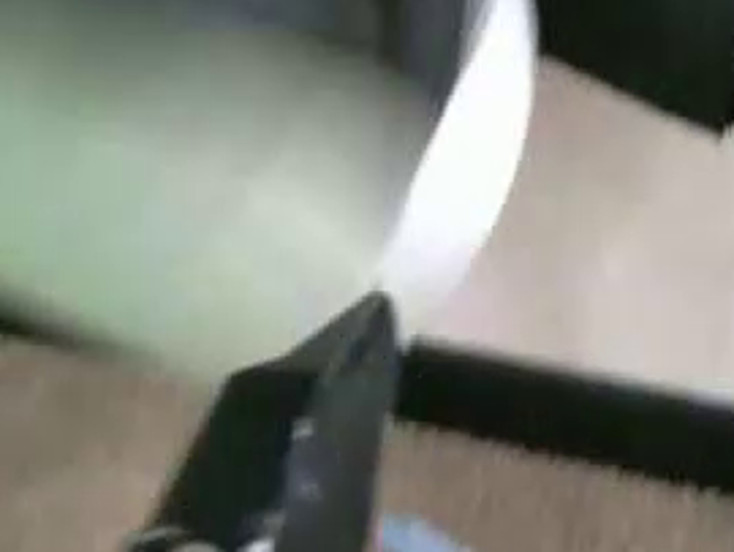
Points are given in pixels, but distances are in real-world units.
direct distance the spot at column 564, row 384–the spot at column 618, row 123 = 13.0 cm
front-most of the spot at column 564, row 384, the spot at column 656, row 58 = The spot at column 656, row 58
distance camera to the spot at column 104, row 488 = 59.8 cm
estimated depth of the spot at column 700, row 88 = 35.1 cm
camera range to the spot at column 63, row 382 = 67.0 cm
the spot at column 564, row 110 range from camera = 43.4 cm
